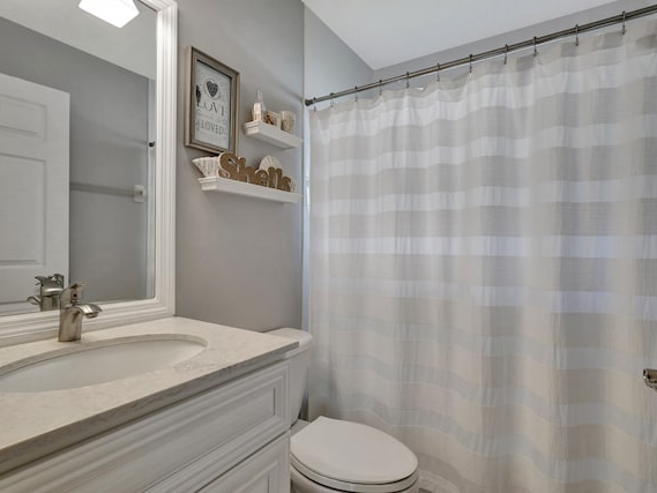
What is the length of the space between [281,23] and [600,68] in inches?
55.6

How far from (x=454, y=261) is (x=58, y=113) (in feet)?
4.84

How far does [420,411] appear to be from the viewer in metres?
1.58

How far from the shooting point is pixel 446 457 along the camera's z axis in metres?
1.50

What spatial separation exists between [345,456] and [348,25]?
2152mm

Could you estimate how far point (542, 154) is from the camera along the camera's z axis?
127 cm

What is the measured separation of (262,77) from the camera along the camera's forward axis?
63.8 inches

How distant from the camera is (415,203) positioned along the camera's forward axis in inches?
62.3

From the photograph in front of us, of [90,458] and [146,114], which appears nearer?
[90,458]

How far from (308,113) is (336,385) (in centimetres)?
148

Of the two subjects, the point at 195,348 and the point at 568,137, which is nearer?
the point at 195,348

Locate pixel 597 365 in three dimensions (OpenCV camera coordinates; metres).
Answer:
(0.98, 0.43, 1.21)

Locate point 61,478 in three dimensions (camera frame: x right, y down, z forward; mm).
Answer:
(-372, 325, 490)

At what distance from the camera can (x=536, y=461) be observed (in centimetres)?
128

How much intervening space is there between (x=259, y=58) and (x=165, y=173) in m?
0.77

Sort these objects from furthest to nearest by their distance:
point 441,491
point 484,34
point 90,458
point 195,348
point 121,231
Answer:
point 484,34 > point 441,491 > point 121,231 > point 195,348 > point 90,458

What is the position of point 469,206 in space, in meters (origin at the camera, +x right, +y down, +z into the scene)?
(0.60, -0.17, 1.44)

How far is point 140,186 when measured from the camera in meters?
1.17

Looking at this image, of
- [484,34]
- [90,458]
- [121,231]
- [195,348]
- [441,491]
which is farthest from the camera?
[484,34]

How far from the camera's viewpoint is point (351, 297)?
174 centimetres

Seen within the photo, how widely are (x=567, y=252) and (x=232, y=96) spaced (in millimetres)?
1450

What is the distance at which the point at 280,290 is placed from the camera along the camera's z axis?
5.70ft
